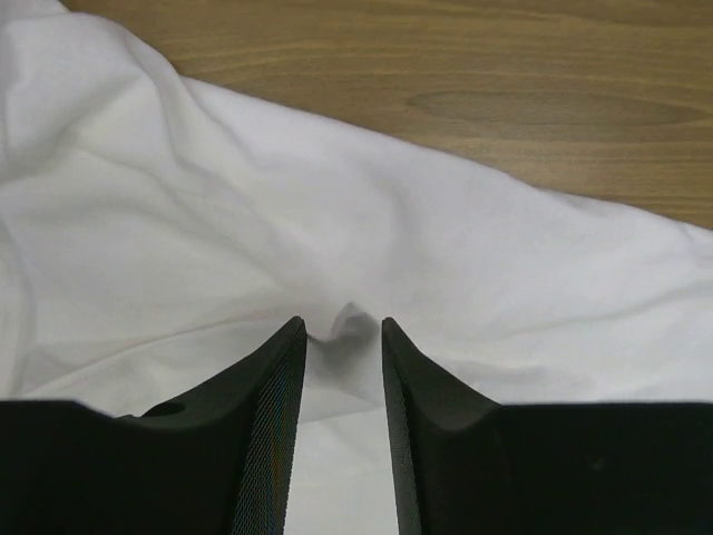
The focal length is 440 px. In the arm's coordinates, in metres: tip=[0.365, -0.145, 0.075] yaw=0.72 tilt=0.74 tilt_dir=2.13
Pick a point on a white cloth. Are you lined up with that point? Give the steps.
White cloth: at (182, 214)
Going straight down, the gripper lands at: (327, 294)
Error right in the picture ≈ -0.064 m
Error up in the picture ≈ 0.038 m
Picture right, in the arm's axes = (cos(yaw), sin(yaw)) = (cos(0.72), sin(0.72)) = (0.752, 0.659)
Picture up, in the arm's axes = (-sin(yaw), cos(yaw)) = (-0.659, 0.752)
Move = error right × picture right + error up × picture up = -0.064 × (0.752, 0.659) + 0.038 × (-0.659, 0.752) = (-0.073, -0.014) m
Goal = tip + move = (0.365, -0.145) + (-0.073, -0.014) = (0.292, -0.159) m
Distance to move = √((-0.073)² + (-0.014)²) = 0.074 m
Lined up (within 0.02 m)? 0.074 ≥ 0.02, so no
